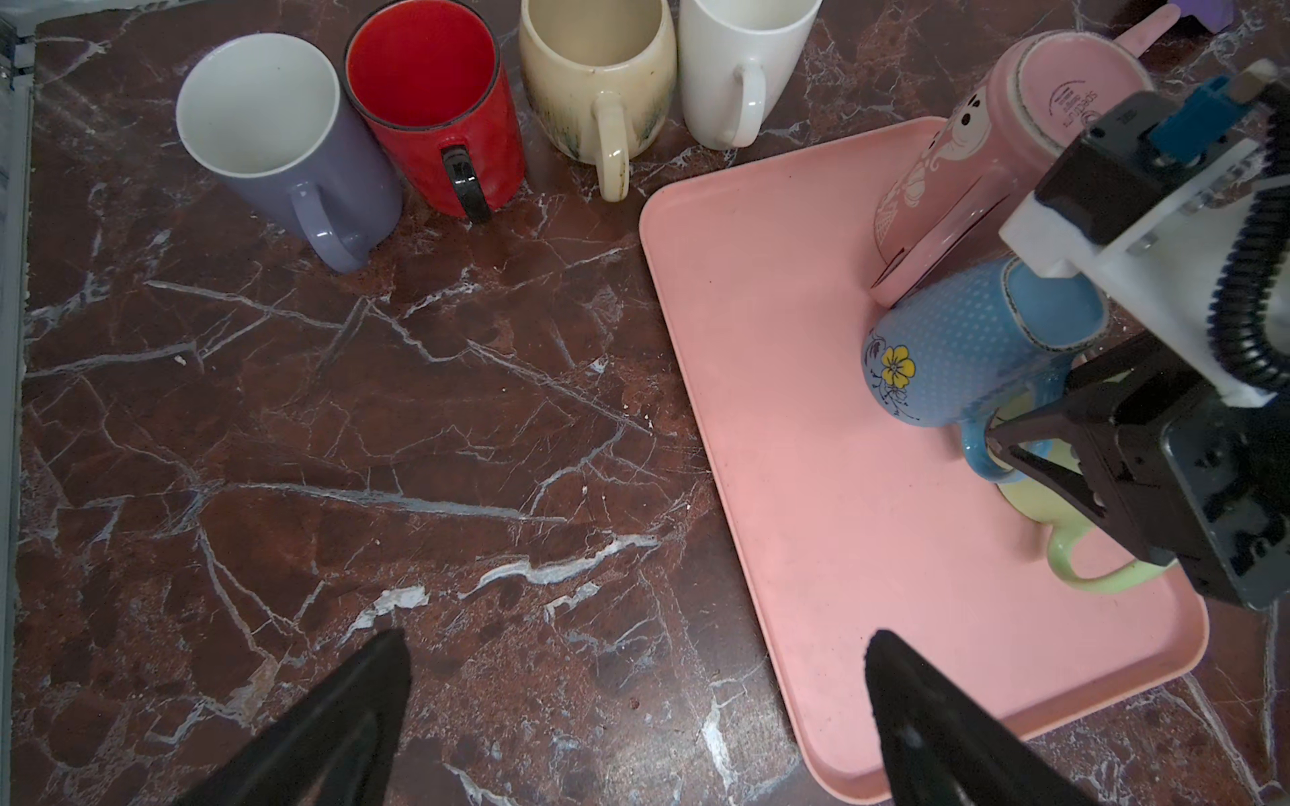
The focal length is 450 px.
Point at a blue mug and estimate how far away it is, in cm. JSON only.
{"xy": [978, 340], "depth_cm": 23.2}
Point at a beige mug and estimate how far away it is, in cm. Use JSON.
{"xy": [620, 68], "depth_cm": 25.6}
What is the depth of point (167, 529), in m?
0.282
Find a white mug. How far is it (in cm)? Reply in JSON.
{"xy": [741, 37], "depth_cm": 24.9}
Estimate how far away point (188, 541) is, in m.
0.281
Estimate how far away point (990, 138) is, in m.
0.232
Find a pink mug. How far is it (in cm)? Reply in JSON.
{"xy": [1063, 74], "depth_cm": 23.1}
